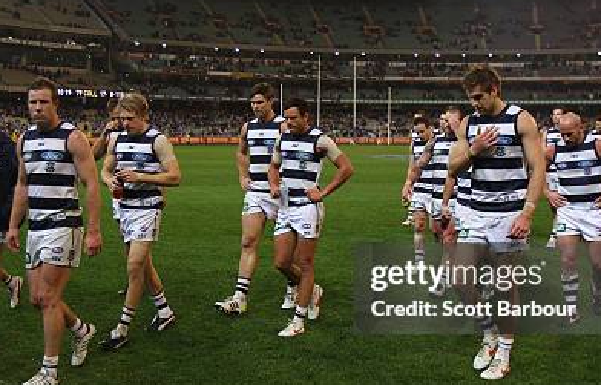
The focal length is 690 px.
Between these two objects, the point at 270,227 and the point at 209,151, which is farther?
the point at 209,151

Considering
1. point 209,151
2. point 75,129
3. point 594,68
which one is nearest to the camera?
point 75,129

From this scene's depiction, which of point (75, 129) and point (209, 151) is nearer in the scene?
point (75, 129)

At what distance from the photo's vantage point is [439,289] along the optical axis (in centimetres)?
849

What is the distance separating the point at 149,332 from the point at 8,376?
5.20 ft

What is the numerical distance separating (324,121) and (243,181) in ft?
210

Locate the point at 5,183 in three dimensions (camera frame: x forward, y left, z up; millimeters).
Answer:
(7157, 3128, 98)

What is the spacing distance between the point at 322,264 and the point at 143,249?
14.9ft

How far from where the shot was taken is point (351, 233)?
1354 centimetres

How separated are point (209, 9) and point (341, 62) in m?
16.2

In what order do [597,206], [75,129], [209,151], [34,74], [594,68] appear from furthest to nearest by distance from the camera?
[594,68] > [34,74] > [209,151] > [597,206] > [75,129]

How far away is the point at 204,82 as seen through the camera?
74.0 metres

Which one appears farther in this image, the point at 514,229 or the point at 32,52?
the point at 32,52

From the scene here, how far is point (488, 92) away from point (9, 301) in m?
5.91

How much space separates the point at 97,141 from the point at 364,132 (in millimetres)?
61066

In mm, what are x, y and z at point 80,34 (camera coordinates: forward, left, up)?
(65654, 21316, 15299)

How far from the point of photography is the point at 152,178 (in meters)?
6.13

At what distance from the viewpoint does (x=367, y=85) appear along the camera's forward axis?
76.2 m

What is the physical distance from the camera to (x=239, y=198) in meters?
19.3

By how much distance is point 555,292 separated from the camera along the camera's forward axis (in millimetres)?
8419

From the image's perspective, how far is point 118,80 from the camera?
68.6m

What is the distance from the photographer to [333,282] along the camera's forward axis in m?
9.27

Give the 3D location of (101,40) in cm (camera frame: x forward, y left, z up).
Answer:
(6933, 2029, 1550)
